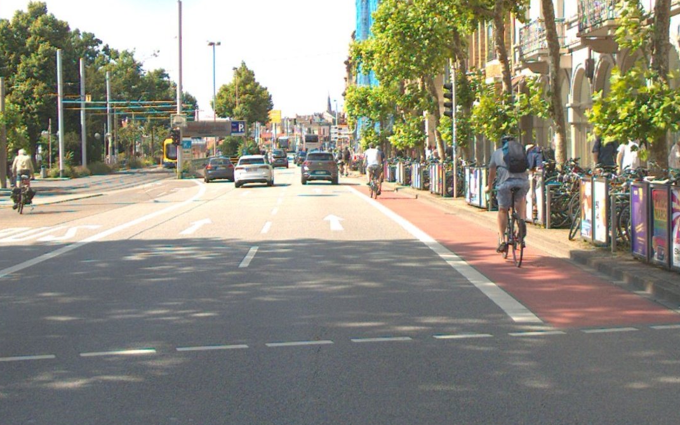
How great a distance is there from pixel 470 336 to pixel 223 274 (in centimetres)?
493

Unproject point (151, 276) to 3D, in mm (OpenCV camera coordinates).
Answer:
(-2330, 748, 12725)

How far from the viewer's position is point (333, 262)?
13.7 metres

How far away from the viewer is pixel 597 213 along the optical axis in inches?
592

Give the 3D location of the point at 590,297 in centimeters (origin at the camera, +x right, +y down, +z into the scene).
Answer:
(258, 83, 1068)

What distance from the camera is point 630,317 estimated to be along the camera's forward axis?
31.1ft

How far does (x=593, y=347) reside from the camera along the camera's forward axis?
8.11m

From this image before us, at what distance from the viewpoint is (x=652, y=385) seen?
677 cm

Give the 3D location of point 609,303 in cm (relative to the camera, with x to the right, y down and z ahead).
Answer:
(269, 87, 1030)

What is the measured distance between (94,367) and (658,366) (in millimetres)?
3971

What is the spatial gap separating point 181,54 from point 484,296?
64.2 m

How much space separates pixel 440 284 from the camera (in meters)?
11.7

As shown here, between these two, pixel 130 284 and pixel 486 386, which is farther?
pixel 130 284

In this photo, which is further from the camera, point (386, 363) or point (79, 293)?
point (79, 293)

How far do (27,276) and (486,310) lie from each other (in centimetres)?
620

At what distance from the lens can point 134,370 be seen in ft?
23.3

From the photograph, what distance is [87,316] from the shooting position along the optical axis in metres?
9.70

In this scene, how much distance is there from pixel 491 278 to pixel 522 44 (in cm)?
2460

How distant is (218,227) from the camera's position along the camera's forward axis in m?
21.1

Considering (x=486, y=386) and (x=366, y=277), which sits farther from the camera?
(x=366, y=277)

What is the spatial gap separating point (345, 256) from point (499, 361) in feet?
23.8

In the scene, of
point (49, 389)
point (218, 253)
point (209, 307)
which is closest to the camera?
point (49, 389)

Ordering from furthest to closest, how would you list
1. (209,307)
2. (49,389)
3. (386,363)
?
(209,307) → (386,363) → (49,389)
